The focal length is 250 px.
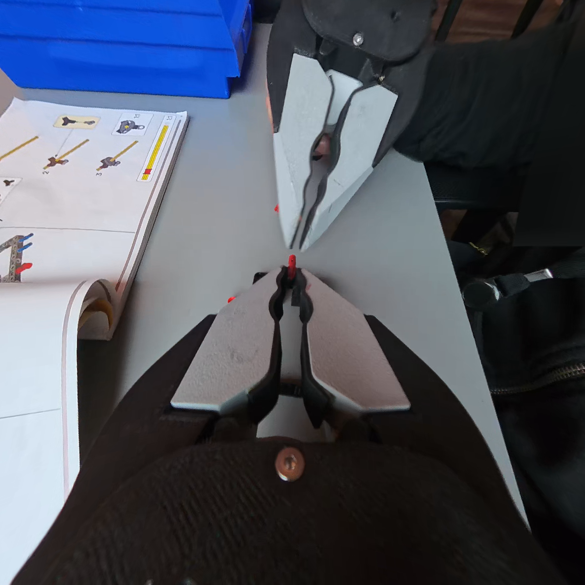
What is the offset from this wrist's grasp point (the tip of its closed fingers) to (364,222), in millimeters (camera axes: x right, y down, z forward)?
(69, -52, 82)

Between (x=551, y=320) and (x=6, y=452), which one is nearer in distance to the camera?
(x=6, y=452)

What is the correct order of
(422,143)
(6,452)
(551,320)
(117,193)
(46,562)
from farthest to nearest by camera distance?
(422,143)
(117,193)
(551,320)
(6,452)
(46,562)

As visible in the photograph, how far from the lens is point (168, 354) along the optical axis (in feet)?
0.258

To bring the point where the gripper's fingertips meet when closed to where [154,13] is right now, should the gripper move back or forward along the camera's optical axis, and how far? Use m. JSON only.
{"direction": "forward", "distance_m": 0.088}

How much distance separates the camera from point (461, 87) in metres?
0.234

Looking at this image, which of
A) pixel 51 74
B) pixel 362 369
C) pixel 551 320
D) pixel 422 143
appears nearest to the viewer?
pixel 362 369

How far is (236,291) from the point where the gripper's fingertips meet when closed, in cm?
6.5

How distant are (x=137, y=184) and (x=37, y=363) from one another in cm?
17.7

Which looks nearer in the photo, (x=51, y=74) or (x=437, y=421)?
(x=437, y=421)

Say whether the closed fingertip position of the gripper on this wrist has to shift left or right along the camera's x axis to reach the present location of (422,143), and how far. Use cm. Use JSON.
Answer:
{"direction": "right", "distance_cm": 14.0}

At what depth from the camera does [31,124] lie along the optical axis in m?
0.268

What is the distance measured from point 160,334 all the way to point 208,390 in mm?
133

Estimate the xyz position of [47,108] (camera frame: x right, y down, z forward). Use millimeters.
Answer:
(-278, -208, 279)

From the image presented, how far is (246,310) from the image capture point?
97mm

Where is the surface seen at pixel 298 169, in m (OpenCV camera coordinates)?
(0.003, -0.070, 0.139)

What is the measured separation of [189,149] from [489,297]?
33.1 cm

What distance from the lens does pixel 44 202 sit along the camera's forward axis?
0.731ft

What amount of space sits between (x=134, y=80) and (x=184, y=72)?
6.5 centimetres

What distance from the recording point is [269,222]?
0.229m

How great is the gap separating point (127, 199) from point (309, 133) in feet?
0.613

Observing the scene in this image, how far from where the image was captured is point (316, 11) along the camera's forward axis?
0.416 feet

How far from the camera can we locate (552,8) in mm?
1897

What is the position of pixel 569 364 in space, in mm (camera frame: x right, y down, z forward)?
(187, 49, 165)

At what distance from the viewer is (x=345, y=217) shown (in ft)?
0.771

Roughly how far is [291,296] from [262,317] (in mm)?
103

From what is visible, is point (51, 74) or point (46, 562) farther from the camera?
point (51, 74)
